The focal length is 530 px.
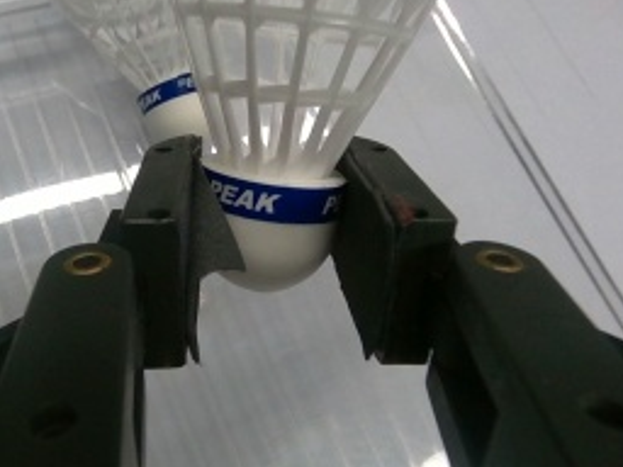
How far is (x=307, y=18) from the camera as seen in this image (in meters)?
0.080

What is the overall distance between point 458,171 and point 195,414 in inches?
5.46

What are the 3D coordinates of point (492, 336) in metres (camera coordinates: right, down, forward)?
(0.022, 0.013, 0.068)

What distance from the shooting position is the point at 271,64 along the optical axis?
0.088m

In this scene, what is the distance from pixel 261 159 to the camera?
0.097 meters

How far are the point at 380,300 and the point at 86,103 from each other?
0.467ft

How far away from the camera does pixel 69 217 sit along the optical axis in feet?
0.546

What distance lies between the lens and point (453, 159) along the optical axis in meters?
0.222

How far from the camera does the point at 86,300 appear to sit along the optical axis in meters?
0.065

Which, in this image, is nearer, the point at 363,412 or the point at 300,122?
the point at 300,122

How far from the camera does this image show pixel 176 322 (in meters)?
0.082

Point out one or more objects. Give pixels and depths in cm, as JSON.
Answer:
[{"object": "shuttlecock", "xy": [283, 79], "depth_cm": 8.9}]

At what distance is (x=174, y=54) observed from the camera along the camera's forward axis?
15.8cm

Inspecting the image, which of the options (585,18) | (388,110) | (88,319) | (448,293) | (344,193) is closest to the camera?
(88,319)

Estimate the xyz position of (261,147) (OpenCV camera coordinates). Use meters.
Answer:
(-0.009, -0.016, 0.095)

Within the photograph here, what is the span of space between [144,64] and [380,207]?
107mm

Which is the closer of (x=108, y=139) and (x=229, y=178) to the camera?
(x=229, y=178)

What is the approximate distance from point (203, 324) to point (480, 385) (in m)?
0.112
